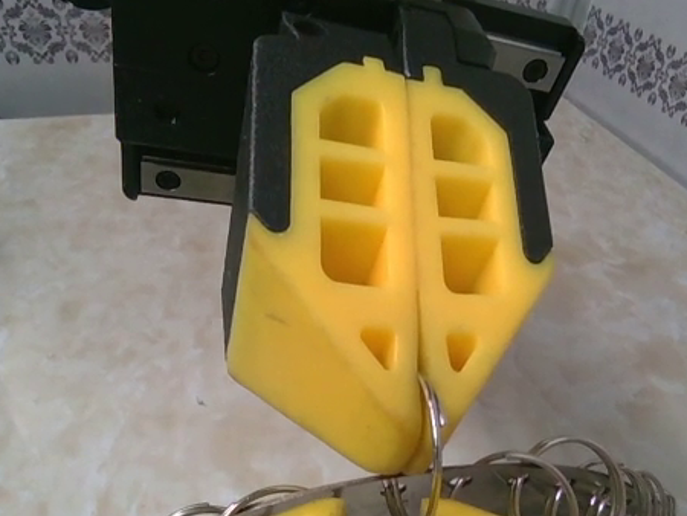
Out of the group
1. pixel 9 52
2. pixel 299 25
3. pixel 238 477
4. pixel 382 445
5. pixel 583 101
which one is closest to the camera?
pixel 382 445

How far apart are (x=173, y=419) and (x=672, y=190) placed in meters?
0.553

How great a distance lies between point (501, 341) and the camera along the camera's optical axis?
89 millimetres

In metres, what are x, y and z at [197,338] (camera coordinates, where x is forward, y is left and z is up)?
(0.414, 0.099, -0.055)

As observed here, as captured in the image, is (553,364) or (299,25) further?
(553,364)

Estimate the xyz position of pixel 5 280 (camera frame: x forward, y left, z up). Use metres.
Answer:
(0.453, 0.246, -0.017)

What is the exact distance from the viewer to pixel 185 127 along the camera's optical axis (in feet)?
0.444

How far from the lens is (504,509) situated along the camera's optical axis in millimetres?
125

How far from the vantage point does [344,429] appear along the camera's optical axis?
0.089 meters

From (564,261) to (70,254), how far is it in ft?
1.324

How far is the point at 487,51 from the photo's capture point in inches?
4.55

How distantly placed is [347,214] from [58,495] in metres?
0.301

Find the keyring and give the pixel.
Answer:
[435, 457]

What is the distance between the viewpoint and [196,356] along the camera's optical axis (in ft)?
1.315

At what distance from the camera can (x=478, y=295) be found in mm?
100

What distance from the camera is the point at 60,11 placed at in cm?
67.7

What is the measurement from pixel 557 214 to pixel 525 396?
24.6 centimetres

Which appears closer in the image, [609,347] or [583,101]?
[609,347]
